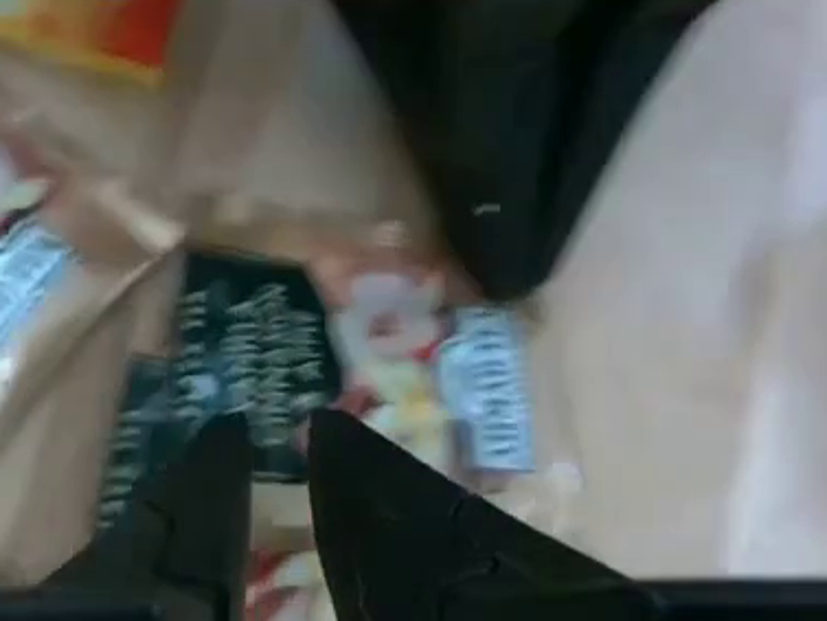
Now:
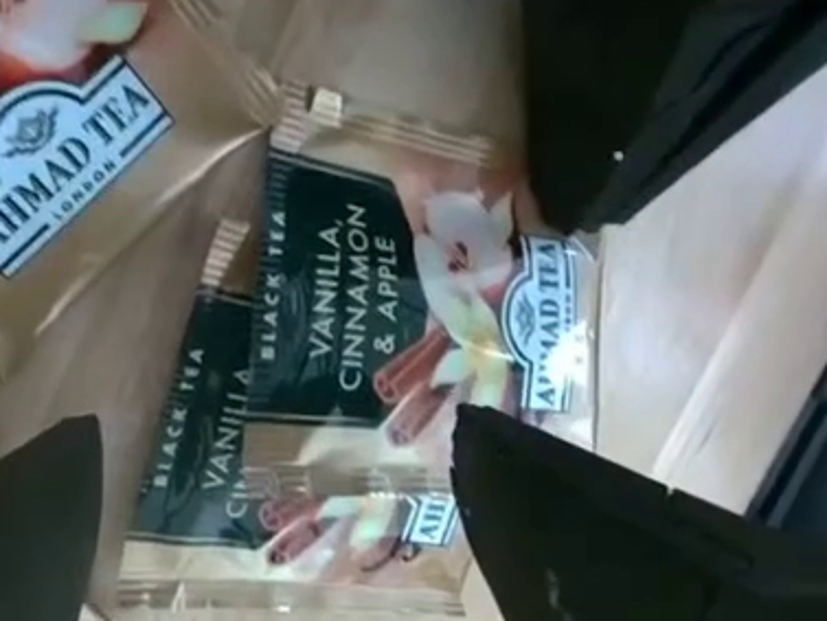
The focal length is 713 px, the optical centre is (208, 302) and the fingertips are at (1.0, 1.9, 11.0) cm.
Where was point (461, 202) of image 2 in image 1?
[384, 279]
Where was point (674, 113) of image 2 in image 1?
[509, 158]
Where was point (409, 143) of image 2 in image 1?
[318, 232]
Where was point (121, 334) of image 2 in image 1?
[64, 438]
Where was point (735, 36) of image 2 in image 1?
[526, 82]
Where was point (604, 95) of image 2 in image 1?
[459, 152]
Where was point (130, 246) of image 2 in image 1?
[68, 358]
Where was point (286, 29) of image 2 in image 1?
[179, 172]
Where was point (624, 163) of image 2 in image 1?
[503, 213]
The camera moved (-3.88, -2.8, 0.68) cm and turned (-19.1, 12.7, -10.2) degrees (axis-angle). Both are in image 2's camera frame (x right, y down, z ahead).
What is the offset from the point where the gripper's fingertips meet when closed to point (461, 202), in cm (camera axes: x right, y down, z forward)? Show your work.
In image 1: (384, 279)
Lens distortion: small
With the camera's turn undone = (384, 279) rotated by (19.1, -12.7, 10.2) degrees = (251, 53)
Parallax in x = 251 - 461 = -210 px
Pixels from centre = 251 - 208 = 43 px
Depth = (focal length * move right - pixels from centre * move ahead) / parallax = (713 * (-3.88) - 43 * 0.68) / (-210) = (-2766.44 - 29.24) / (-210) = -2795.68 / (-210) = 13.3 cm
Right of the camera = (x - centre x) * depth / focal length = (461 - 208) * 13.3 / 713 = 4.7 cm
Down from the camera = (y - centre y) * depth / focal length = (202 - 302) * 13.3 / 713 = -1.9 cm
From the fingertips = (right, down, depth) - fingertips = (4.7, -1.9, 13.3) - (1.0, 1.9, 11.0) = (3.7, -3.8, 2.3) cm
Between the fingers? no
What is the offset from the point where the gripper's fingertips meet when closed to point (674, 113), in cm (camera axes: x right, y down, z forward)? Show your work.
In image 1: (509, 158)
Lens distortion: small
With the camera's turn undone = (509, 158) rotated by (19.1, -12.7, 10.2) degrees = (402, -48)
Parallax in x = 402 - 674 = -272 px
Pixels from centre = 402 - 208 = 194 px
Depth = (focal length * move right - pixels from centre * move ahead) / parallax = (713 * (-3.88) - 194 * 0.68) / (-272) = (-2766.44 - 131.92) / (-272) = -2898.36 / (-272) = 10.7 cm
Right of the camera = (x - centre x) * depth / focal length = (674 - 208) * 10.7 / 713 = 7.0 cm
Down from the camera = (y - centre y) * depth / focal length = (113 - 302) * 10.7 / 713 = -2.8 cm
From the fingertips = (right, down, depth) - fingertips = (7.0, -2.8, 10.7) - (1.0, 1.9, 11.0) = (6.0, -4.7, -0.3) cm
Between the fingers? no
